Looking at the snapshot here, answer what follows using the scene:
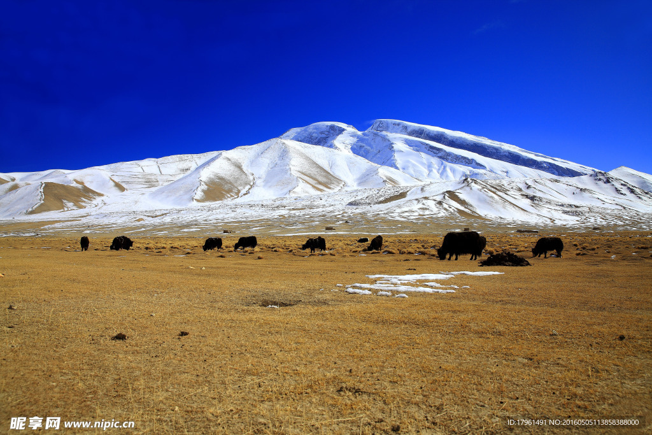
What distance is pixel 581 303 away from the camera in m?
8.21

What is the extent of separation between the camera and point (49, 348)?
497cm

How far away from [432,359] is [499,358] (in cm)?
97

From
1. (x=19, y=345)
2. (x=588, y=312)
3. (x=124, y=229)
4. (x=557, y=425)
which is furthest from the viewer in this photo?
(x=124, y=229)

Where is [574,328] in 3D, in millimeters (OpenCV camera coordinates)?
(4507, 2025, 5961)

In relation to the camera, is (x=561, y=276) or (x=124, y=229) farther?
(x=124, y=229)

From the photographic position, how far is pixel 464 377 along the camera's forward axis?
13.8ft

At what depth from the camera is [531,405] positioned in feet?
11.7

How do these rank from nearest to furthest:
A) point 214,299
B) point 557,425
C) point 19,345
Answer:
point 557,425 → point 19,345 → point 214,299

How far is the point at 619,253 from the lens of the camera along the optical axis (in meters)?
21.3

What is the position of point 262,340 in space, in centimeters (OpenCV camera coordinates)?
(-107, 208, 556)

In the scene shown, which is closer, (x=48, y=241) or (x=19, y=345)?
(x=19, y=345)

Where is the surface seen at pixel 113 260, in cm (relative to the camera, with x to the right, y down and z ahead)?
(-1307, 262, 2012)

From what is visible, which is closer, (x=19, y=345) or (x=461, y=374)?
(x=461, y=374)

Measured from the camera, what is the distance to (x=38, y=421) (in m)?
3.30

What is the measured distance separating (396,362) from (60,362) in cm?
465

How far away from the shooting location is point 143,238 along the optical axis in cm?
5091

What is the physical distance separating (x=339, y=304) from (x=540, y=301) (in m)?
5.23

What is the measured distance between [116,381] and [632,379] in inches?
253

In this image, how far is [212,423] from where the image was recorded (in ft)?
10.9

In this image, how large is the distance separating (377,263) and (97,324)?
14895 mm

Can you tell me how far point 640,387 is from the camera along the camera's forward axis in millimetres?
3836

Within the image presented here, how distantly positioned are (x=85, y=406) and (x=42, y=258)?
21.0 metres
